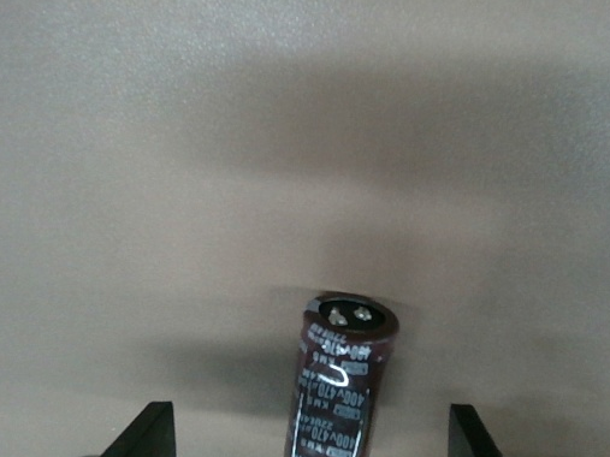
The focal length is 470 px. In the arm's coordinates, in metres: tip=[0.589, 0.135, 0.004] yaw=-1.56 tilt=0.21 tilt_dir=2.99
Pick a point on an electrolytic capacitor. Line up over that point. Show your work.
Electrolytic capacitor: pixel (339, 410)
Spot straight below the gripper: (311, 429)
Gap right in the picture ≈ 0.011 m
Gap up in the picture ≈ 0.019 m
Picture right, in the arm's axes = (cos(yaw), sin(yaw)) = (cos(-1.56), sin(-1.56)) = (0.011, -1.000)
Picture up, in the arm's axes = (-sin(yaw), cos(yaw)) = (1.000, 0.011)
Move = gap right · picture right + gap up · picture up = 0.011 · (0.011, -1.000) + 0.019 · (1.000, 0.011) = (0.019, -0.011) m
Target = tip + move = (0.589, 0.135) + (0.019, -0.011) = (0.608, 0.124) m
Distance to move = √(0.019² + (-0.011)²) = 0.022 m
Already lined up (within 0.02 m)? 0.022 ≥ 0.02, so no
